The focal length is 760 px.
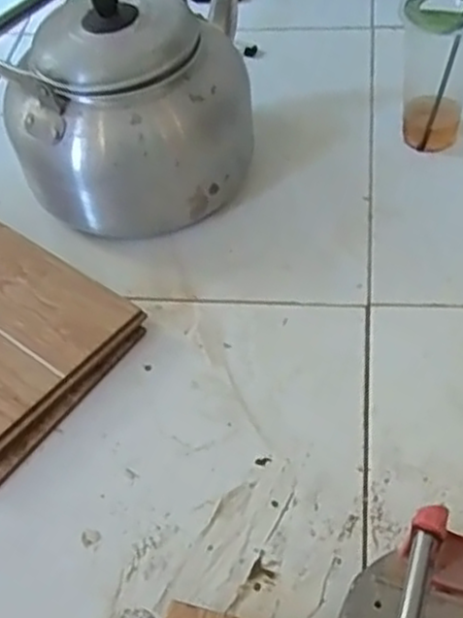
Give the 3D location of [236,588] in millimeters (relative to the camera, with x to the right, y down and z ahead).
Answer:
(4, 211, 559)

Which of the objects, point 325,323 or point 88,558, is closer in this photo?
point 88,558

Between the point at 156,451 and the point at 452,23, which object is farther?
the point at 452,23

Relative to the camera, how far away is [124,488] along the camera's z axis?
622 mm

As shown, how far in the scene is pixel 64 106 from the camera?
0.74 m

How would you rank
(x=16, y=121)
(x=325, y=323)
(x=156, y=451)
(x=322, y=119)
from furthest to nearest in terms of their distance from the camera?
(x=322, y=119) → (x=16, y=121) → (x=325, y=323) → (x=156, y=451)

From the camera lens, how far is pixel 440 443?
626 millimetres

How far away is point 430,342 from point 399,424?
3.75 inches

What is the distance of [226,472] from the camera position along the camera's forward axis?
625 mm

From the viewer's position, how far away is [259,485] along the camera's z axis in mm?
613

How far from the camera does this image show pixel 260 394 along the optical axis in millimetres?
676

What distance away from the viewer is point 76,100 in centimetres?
74.6

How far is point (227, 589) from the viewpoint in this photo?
1.833 ft

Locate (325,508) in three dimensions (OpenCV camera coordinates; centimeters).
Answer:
(7.5, 16.0, 59.5)

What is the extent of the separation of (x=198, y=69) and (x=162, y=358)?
283 millimetres

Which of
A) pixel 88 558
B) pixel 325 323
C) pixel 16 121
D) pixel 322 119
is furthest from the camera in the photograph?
pixel 322 119

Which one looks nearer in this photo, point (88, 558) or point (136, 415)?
point (88, 558)

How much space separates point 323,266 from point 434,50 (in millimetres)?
266

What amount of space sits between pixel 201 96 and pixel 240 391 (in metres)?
0.28

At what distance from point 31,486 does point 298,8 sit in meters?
0.81

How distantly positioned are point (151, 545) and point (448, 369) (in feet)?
0.99

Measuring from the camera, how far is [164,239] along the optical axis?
82.8cm

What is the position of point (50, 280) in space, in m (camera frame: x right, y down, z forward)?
(-0.177, -0.027, 0.749)
